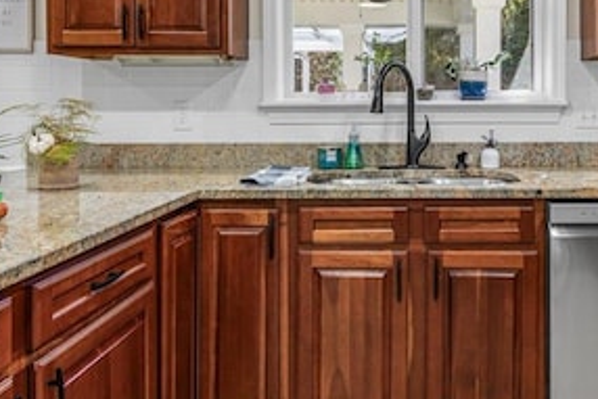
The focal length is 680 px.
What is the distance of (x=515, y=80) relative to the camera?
10.0 feet

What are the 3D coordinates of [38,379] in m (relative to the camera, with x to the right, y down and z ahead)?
(-0.51, 0.35, 1.51)

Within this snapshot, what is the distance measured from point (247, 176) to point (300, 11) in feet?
2.98

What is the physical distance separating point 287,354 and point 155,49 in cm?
130

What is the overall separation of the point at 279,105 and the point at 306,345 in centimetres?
114

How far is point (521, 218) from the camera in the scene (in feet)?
7.60

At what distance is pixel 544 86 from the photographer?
117 inches

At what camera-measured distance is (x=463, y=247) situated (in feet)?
7.75

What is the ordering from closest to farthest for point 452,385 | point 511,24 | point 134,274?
point 134,274 < point 452,385 < point 511,24

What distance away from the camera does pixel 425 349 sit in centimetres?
242

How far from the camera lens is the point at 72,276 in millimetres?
1637

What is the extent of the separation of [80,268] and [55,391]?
0.27 meters

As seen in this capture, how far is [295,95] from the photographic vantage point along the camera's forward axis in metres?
3.19

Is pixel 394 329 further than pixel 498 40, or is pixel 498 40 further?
pixel 498 40

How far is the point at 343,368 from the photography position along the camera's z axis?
8.10 ft

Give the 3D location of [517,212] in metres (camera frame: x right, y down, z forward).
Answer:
(0.77, 0.04, 2.32)

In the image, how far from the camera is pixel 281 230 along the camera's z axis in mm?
2461

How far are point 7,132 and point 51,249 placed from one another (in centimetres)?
201

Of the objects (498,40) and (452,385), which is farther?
(498,40)

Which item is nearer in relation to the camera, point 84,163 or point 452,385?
point 452,385

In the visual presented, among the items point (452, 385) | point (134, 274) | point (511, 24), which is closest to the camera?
point (134, 274)

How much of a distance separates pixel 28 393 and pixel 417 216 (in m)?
1.34

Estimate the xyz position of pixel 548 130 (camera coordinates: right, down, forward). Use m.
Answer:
(1.15, -0.31, 2.95)
